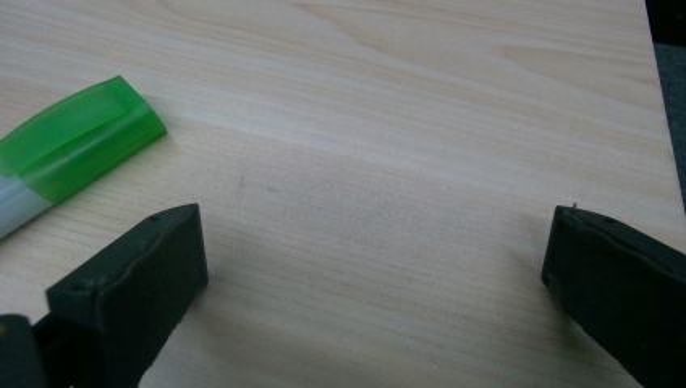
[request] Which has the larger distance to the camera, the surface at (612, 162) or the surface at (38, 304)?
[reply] The surface at (612, 162), by depth.
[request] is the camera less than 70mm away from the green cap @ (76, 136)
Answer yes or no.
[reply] no
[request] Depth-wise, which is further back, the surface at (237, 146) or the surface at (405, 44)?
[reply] It would be the surface at (405, 44).
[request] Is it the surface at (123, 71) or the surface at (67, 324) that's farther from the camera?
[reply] The surface at (123, 71) lies farther out.
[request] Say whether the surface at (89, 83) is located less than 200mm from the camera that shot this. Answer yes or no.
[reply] yes
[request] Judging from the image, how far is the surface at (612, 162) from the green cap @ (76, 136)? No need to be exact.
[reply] The distance is about 169mm.
